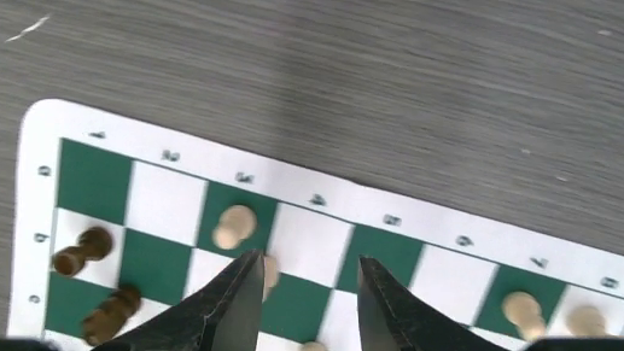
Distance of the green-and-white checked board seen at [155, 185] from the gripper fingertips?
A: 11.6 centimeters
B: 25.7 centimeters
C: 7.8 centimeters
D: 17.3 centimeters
A
